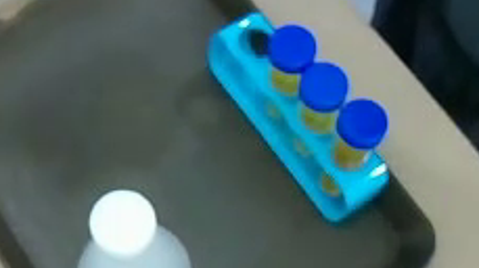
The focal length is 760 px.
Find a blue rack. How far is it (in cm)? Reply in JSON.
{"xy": [237, 65], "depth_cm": 58.0}
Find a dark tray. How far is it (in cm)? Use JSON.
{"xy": [61, 105], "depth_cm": 61.0}
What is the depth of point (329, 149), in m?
0.55
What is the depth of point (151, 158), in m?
0.60
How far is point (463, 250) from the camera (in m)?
0.60
